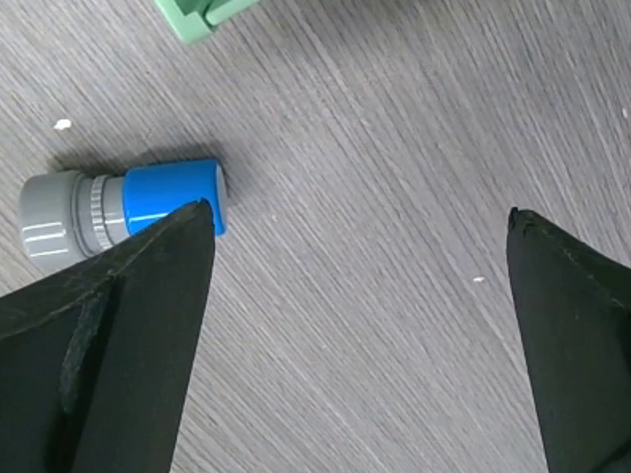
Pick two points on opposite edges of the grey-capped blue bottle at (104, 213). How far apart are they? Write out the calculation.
Physical span ≈ 6.4 cm
Opposite edges: (21, 228), (223, 194)
Span in the image = √((223 − 21)² + (228 − 194)²) = 205 px
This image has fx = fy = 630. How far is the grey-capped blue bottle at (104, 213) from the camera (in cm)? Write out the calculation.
Distance = focal length × physical span ÷ span in the image = 630 × 6.4 ÷ 205 = 19.7 cm
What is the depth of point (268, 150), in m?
0.229
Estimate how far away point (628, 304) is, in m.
0.085
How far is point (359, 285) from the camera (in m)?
0.260
